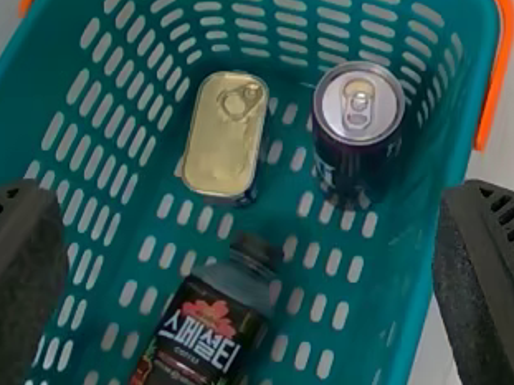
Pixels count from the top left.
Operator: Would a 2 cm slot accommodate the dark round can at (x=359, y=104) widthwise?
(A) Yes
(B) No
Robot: (B)
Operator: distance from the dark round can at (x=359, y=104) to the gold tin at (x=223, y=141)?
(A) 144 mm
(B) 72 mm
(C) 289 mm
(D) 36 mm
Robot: (A)
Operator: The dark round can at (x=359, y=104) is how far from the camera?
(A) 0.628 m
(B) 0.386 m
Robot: (B)
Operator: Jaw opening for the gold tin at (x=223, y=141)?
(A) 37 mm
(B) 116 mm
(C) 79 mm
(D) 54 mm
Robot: (D)
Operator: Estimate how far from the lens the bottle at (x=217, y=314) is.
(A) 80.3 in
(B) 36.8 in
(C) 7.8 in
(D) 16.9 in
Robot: (D)
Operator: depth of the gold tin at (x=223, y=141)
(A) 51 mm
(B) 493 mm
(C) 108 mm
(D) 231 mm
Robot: (B)
